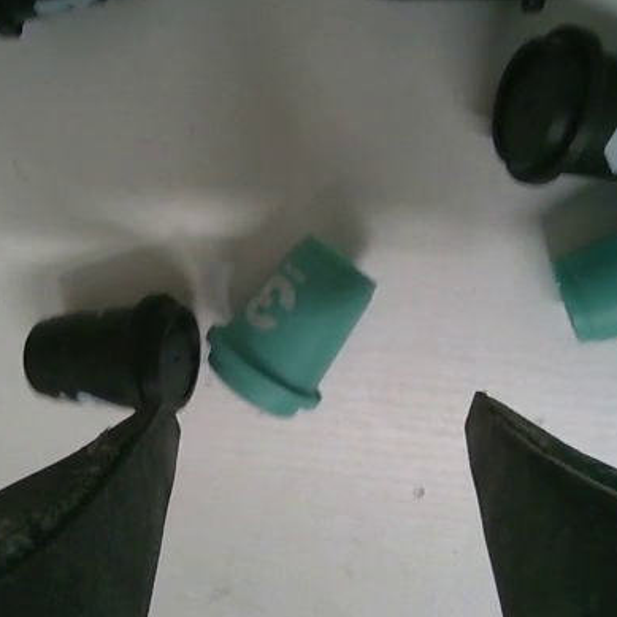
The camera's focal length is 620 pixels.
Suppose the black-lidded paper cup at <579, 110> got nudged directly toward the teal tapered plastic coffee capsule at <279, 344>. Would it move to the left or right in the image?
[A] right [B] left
B
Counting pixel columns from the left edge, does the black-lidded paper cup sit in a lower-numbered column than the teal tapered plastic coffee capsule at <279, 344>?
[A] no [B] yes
A
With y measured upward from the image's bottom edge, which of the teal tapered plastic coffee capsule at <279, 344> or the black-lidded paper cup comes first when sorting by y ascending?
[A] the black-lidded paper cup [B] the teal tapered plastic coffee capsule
B
